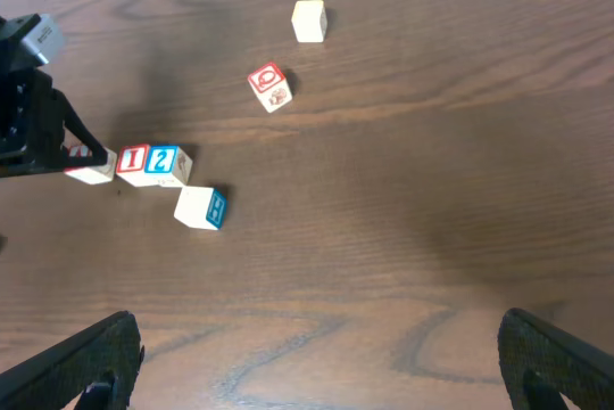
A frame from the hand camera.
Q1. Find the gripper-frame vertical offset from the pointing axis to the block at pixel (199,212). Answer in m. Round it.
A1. 0.07 m down

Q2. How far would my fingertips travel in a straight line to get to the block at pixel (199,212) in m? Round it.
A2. 0.24 m

